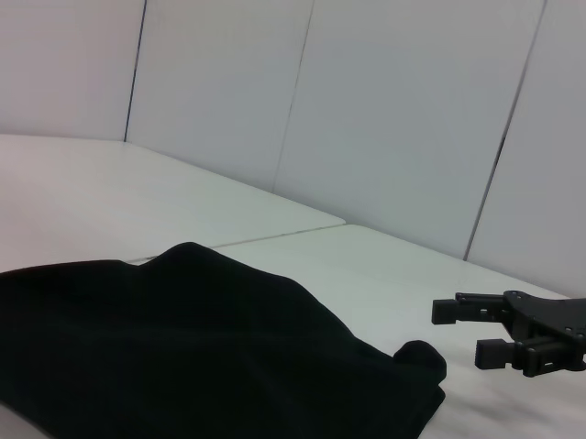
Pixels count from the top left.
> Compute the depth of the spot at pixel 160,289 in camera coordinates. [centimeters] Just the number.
47.3
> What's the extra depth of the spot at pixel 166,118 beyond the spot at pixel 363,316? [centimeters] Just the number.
59.3
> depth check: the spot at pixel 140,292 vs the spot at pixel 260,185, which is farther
spot at pixel 260,185
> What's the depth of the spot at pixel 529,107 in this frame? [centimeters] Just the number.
81.8
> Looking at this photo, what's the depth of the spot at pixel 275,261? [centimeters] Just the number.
65.2
